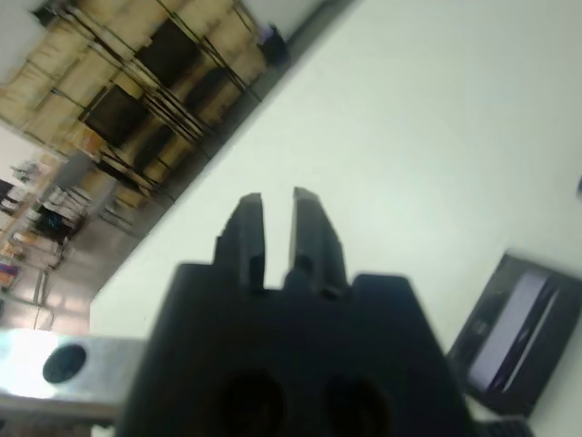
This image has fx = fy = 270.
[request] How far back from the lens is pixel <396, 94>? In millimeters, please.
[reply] 383 mm or so.
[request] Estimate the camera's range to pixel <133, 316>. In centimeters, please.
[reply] Close to 49.9 cm.
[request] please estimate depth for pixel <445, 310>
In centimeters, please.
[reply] Its depth is about 22.3 cm.
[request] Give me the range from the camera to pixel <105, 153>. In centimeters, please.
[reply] The depth is 209.8 cm.
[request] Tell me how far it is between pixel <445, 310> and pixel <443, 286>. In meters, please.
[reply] roughly 0.021 m
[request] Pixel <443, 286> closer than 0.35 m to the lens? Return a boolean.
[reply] True
